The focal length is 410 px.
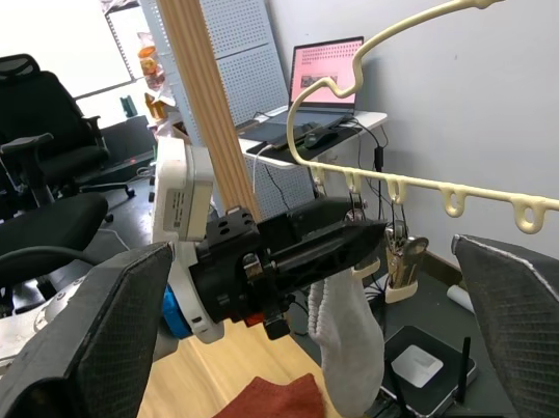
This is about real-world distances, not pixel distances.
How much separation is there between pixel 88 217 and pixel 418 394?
1147 millimetres

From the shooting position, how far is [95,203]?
1442 mm

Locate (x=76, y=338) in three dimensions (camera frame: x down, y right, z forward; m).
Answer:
(0.020, -0.032, 0.063)

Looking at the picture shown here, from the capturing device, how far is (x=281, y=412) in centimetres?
38.0

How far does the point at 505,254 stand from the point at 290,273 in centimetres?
15.1

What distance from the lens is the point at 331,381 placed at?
1.122 feet

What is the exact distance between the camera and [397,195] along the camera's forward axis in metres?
0.288

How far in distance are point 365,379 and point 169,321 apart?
0.189 metres

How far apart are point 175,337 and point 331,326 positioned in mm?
128

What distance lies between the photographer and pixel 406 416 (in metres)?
0.968

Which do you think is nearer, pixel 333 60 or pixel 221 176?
pixel 221 176

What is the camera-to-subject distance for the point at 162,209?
198 millimetres

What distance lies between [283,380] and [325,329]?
0.138 metres

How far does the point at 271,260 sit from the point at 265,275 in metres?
0.011

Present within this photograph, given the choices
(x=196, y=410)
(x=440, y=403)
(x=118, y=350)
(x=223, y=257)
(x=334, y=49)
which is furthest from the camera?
(x=334, y=49)

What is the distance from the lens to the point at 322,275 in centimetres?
23.0

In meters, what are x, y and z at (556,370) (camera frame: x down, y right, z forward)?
(0.027, 0.047, 0.067)

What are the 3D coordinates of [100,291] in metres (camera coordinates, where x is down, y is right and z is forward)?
(0.015, -0.033, 0.073)

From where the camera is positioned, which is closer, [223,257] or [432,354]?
[223,257]

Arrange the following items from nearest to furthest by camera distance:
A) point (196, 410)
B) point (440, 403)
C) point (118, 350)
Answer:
1. point (118, 350)
2. point (196, 410)
3. point (440, 403)

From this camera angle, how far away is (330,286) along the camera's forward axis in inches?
11.72

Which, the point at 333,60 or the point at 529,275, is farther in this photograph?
the point at 333,60

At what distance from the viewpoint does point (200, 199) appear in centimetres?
20.2
